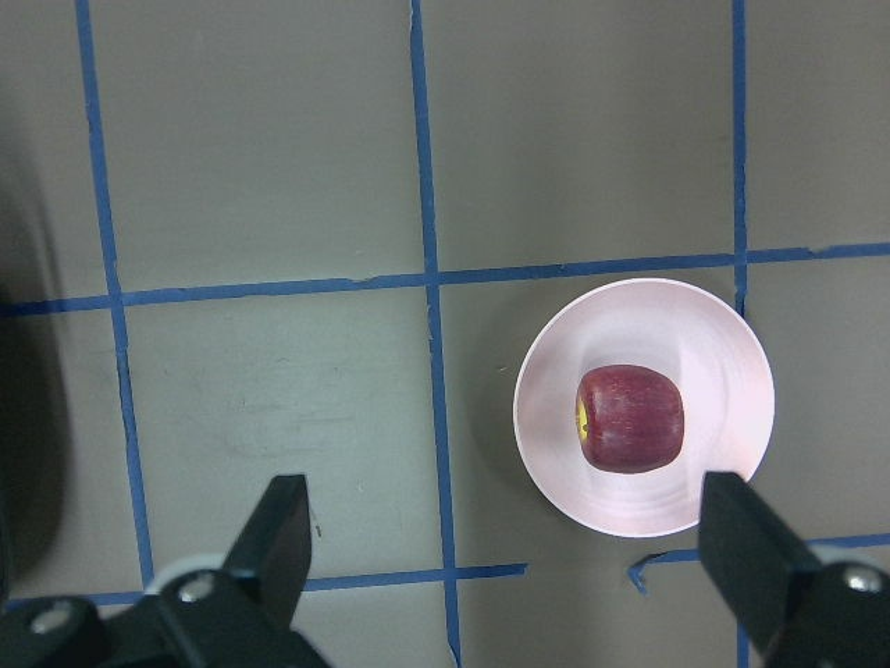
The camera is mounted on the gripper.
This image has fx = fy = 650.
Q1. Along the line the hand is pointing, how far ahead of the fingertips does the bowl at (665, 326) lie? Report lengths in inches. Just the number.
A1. 13.5

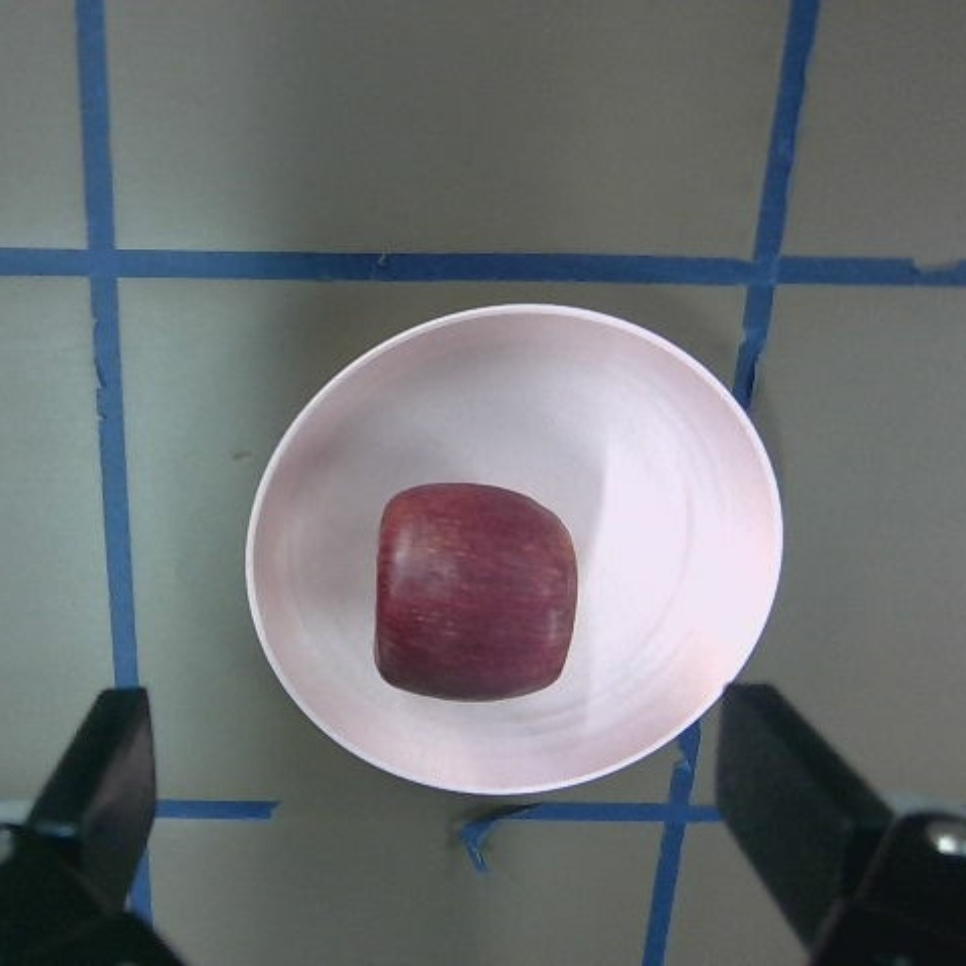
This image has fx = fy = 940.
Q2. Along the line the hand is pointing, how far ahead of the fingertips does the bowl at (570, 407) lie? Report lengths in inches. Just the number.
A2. 7.8

